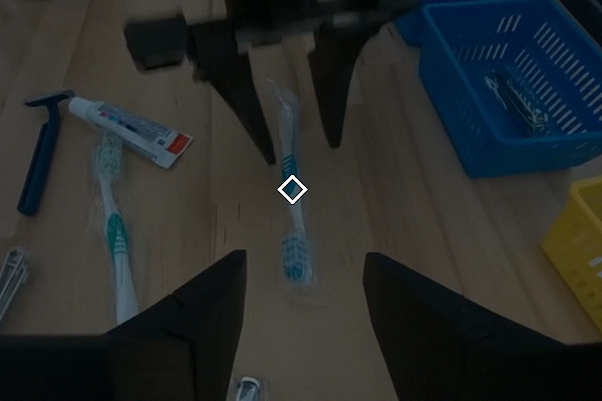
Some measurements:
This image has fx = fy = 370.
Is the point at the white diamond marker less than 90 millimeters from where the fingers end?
No.

